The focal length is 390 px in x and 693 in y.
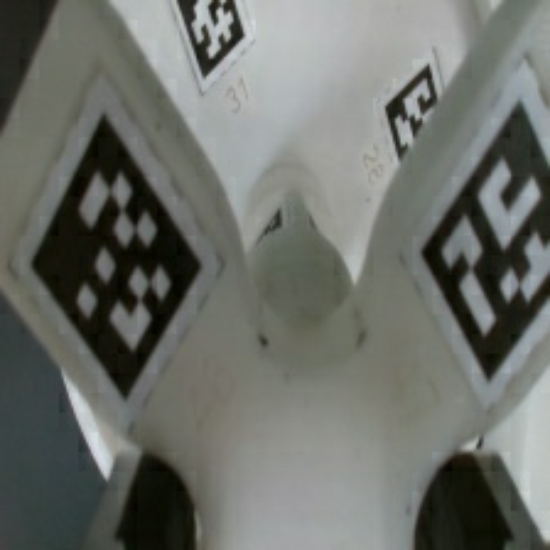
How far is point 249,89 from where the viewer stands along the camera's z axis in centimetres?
15.7

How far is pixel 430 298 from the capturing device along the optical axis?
6.3 centimetres

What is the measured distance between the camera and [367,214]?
0.17 meters

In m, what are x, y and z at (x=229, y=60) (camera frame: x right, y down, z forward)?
(-0.020, -0.047, 0.154)

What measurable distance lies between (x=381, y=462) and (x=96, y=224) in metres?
0.05

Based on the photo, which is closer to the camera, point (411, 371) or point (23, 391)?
point (411, 371)

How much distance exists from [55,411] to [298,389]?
0.552 ft

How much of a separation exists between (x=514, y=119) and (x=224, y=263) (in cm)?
4.5

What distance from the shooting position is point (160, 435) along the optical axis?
0.07 metres

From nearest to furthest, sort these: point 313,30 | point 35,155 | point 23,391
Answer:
1. point 35,155
2. point 313,30
3. point 23,391

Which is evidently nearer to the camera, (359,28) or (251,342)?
(251,342)

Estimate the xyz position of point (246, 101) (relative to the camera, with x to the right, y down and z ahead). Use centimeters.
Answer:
(-1.3, -3.9, 15.8)

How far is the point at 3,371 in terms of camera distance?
183mm

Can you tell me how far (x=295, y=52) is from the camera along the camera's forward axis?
0.15 m

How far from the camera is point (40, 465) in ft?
0.64

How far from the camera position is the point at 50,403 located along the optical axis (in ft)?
0.62

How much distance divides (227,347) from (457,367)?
0.127 feet

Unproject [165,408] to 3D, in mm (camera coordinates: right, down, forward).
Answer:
(-19, 13, 65)

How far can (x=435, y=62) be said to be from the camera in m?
0.16

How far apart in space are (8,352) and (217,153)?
0.373 feet

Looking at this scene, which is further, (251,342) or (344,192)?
(344,192)

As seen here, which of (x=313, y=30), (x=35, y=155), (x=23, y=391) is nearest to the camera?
(x=35, y=155)

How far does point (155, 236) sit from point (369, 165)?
0.12 metres
